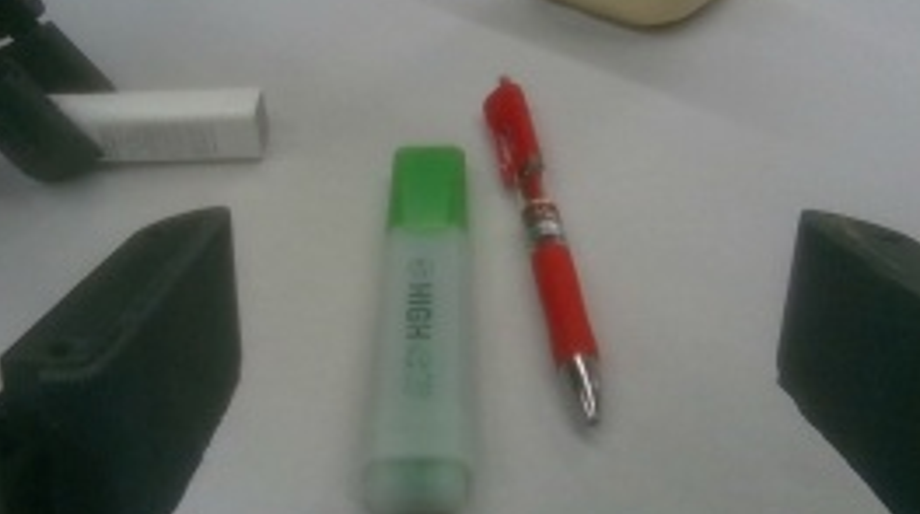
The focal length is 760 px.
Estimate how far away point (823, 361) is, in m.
0.09
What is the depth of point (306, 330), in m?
0.21
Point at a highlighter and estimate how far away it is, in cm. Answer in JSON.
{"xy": [421, 312], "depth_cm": 19.4}
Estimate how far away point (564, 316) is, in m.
0.20
